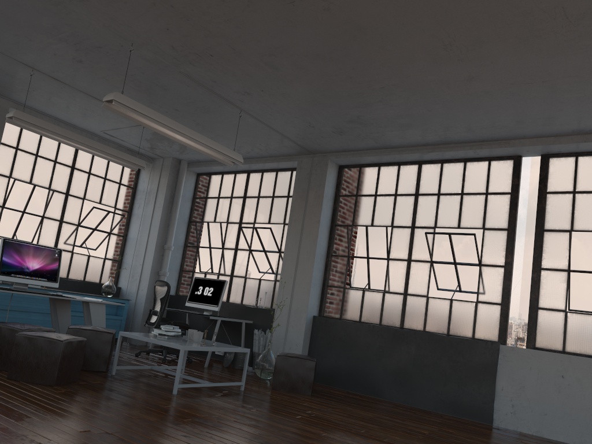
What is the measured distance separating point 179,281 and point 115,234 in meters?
1.40

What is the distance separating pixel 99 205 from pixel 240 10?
1415 inches

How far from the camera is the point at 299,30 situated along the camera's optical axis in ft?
14.3

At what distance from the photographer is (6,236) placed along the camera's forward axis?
7.73m

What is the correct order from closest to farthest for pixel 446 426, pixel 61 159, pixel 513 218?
1. pixel 446 426
2. pixel 513 218
3. pixel 61 159

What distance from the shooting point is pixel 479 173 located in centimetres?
649

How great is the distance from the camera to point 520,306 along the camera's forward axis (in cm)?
3023

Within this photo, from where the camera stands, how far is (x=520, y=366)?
565cm

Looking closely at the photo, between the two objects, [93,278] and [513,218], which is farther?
[93,278]

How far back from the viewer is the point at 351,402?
582cm

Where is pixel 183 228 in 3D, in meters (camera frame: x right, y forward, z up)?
(-2.03, 9.26, 0.14)

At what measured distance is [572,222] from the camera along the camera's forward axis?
5.76m

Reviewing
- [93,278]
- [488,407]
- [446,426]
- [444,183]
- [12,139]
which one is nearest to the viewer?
[446,426]

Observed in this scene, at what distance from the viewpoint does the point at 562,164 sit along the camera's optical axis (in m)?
5.96

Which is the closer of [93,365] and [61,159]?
[93,365]

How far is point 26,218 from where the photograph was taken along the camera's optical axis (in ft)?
25.7

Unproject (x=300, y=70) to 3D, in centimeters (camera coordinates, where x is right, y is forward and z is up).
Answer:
(5, 509, 164)

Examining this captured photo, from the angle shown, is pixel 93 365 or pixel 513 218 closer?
pixel 93 365

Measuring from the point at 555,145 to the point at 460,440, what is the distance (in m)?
3.41

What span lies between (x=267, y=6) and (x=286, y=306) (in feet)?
14.2

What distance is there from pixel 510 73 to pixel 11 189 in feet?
22.4

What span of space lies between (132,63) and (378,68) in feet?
8.62

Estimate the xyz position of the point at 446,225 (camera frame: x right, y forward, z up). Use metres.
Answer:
(1.93, 6.60, 0.14)
